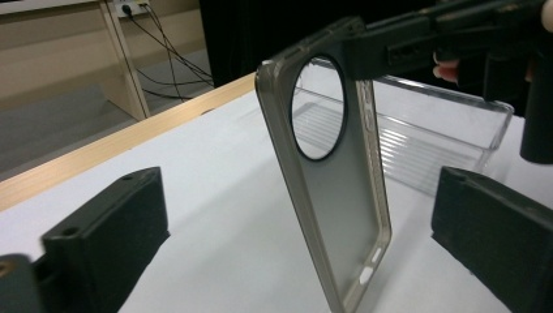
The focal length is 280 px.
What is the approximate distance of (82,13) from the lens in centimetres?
126.3

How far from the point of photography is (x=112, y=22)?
135.2 centimetres

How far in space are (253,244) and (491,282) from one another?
205mm

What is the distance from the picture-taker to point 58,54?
1.26 m

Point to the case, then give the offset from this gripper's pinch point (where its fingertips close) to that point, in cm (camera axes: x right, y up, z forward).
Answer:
[339,209], offset (2.8, -2.4, 5.4)

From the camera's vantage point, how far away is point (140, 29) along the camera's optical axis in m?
1.44

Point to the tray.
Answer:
(442, 131)

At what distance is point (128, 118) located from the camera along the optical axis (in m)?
1.78

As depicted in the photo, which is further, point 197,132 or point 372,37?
point 197,132

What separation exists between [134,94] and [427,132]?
1.64 meters

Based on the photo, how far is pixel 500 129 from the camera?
0.894 ft

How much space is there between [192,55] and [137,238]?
1824 mm

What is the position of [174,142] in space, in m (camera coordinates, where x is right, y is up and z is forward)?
(-0.141, 0.019, 0.390)

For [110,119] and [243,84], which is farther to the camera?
[110,119]

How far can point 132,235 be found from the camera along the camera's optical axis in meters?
0.07

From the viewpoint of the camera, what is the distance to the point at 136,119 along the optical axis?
174.2 cm

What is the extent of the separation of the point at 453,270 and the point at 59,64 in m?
1.63

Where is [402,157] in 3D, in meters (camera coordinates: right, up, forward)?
(0.151, 0.000, 0.339)

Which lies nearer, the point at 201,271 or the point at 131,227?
the point at 131,227
